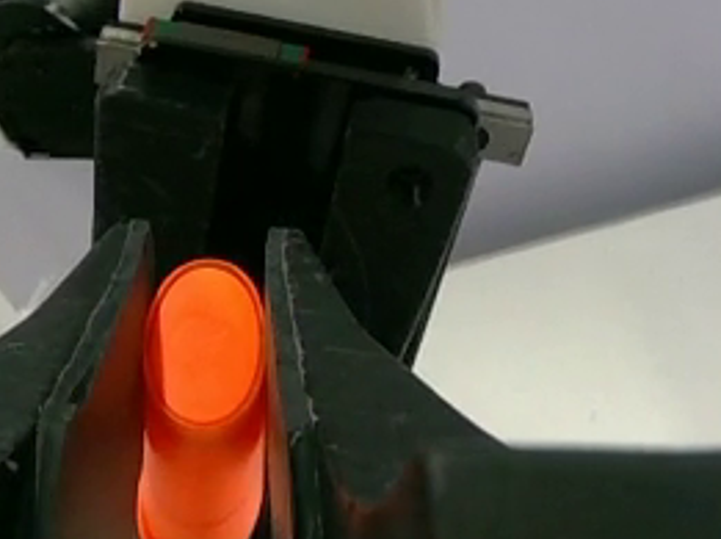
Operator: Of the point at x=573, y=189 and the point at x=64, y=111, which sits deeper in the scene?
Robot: The point at x=573, y=189.
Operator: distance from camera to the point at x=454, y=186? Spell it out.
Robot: Eighteen centimetres.
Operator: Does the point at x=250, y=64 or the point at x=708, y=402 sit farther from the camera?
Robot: The point at x=708, y=402.
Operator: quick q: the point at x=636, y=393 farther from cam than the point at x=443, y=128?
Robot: Yep.
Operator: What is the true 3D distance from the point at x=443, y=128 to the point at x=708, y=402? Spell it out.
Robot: Sixty-one centimetres.
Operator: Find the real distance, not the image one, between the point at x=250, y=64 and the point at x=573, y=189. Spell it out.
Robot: Seventy-six centimetres.
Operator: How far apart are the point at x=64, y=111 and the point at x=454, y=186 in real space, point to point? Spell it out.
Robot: Sixteen centimetres.
